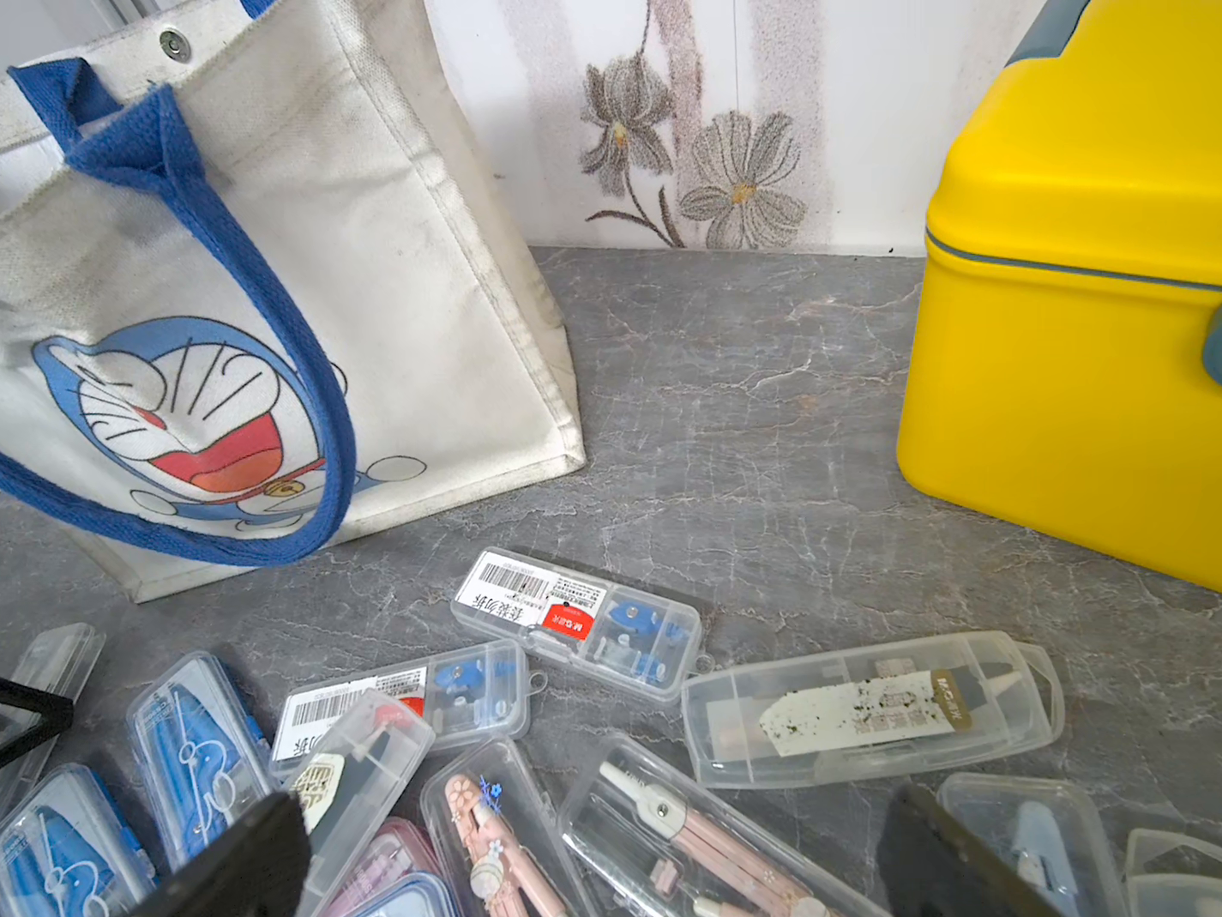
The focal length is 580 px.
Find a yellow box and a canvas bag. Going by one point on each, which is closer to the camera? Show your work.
Yellow box: at (1150, 380), depth ≈ 18.0 cm
Canvas bag: at (224, 334), depth ≈ 22.7 cm
Compare the depths: 18.0 < 22.7
Answer: yellow box
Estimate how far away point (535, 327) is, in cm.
33.2
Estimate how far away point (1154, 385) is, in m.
0.181
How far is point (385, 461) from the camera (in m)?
0.318
